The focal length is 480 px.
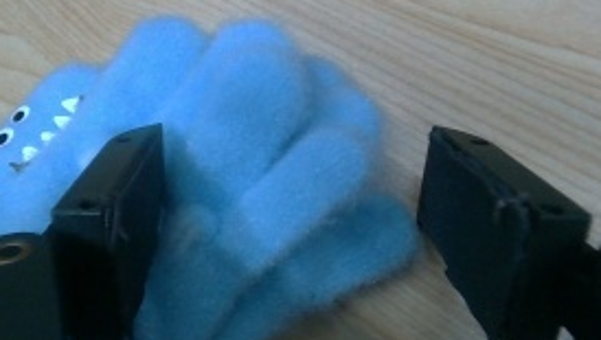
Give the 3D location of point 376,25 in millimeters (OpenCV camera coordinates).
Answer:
(20, -39, 130)

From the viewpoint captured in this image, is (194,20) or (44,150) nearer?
(44,150)

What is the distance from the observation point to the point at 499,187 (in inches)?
2.94

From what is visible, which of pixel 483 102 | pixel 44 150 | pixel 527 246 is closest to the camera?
pixel 527 246

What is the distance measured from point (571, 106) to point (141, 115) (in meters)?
0.10

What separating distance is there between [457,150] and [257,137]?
0.03 metres

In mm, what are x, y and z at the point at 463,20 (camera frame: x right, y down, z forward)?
(43, -39, 129)

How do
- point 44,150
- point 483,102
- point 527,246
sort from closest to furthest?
point 527,246 < point 44,150 < point 483,102

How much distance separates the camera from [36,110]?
0.10 metres

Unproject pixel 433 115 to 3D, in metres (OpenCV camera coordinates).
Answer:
(0.032, -0.014, 0.120)

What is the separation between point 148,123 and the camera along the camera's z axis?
0.09 meters

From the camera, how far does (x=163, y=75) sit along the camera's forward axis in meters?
0.09

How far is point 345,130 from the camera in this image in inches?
3.44

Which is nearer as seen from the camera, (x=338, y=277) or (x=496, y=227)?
(x=496, y=227)

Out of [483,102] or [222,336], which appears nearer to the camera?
[222,336]

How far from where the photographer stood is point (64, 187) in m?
0.09

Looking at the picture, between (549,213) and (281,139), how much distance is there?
1.64 inches

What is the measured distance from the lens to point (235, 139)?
84 millimetres

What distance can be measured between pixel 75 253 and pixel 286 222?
3.9 centimetres

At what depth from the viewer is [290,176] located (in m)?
0.08

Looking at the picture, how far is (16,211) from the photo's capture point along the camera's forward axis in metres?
0.09

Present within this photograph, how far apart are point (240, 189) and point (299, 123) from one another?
16mm

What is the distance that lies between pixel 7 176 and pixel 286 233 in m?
0.06
